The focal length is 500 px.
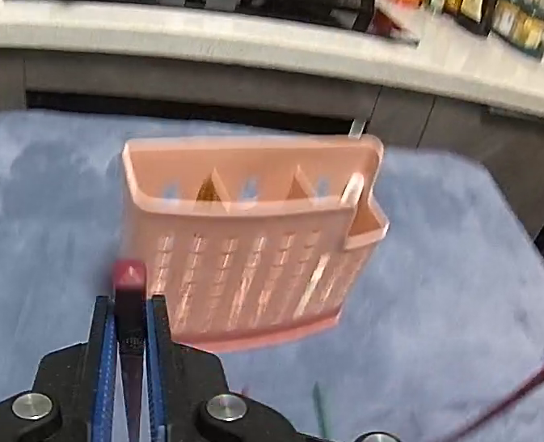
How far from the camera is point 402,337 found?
43.1cm

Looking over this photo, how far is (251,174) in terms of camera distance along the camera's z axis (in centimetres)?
35.0

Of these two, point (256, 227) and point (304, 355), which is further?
point (304, 355)

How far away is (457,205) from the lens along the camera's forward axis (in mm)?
607

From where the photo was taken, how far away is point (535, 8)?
107.6cm

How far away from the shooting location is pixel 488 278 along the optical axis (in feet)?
1.702

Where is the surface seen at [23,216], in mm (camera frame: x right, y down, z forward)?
(-228, -2, 420)

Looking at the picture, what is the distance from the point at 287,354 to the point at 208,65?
0.508 metres

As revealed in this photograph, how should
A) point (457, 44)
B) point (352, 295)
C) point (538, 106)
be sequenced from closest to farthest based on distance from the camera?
point (352, 295) → point (538, 106) → point (457, 44)

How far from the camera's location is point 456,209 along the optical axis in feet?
1.972

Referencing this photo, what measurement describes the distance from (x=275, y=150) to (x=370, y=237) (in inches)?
3.63

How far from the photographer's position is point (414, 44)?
893 mm

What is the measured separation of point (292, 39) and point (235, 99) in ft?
0.444

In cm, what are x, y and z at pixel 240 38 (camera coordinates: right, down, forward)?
(-3.9, -27.4, 71.8)

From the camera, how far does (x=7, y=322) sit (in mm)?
338

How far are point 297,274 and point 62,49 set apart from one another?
543 mm

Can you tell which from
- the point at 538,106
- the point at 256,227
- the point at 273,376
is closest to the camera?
the point at 256,227

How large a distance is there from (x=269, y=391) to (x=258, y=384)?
0.010 m

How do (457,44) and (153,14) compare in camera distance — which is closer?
(153,14)

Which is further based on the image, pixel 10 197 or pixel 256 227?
pixel 10 197

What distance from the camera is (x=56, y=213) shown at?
1.430 feet

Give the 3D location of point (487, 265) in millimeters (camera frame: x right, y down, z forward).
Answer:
(252, 53, 535)

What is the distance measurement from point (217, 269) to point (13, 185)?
0.873 ft
